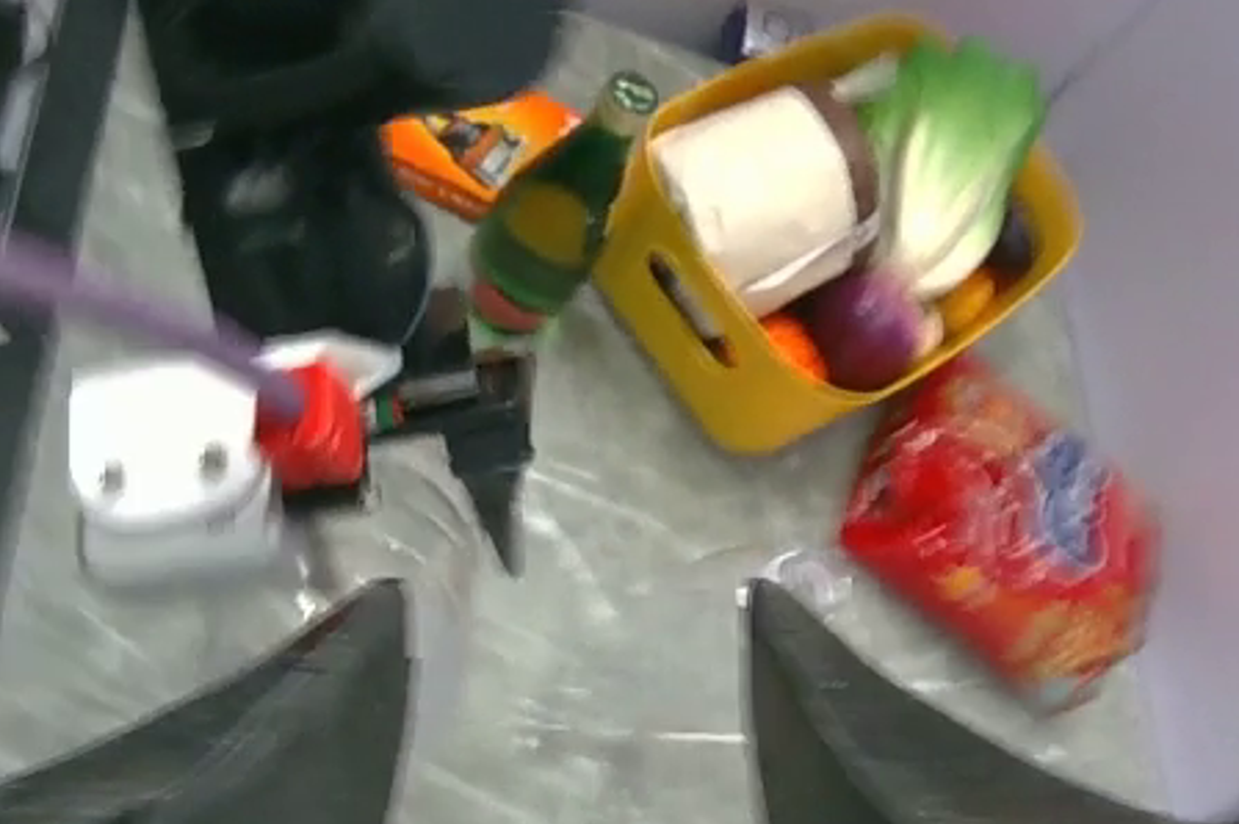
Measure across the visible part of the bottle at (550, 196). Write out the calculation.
Actual size ≈ 5.3 cm
Edges: (518, 175), (604, 230)
Size in pixels = √((604 - 518)² + (230 - 175)²) = 102 px
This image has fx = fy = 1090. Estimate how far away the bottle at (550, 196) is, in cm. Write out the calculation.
Depth = focal length × actual size / size in pixels = 1090 × 5.3 / 102 = 56.6 cm
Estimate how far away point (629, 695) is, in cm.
59.9
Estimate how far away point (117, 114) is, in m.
0.595
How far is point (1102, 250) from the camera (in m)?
0.863
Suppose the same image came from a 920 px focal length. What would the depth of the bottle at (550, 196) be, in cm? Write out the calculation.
Depth = focal length × actual size / size in pixels = 920 × 5.3 / 102 = 47.8 cm
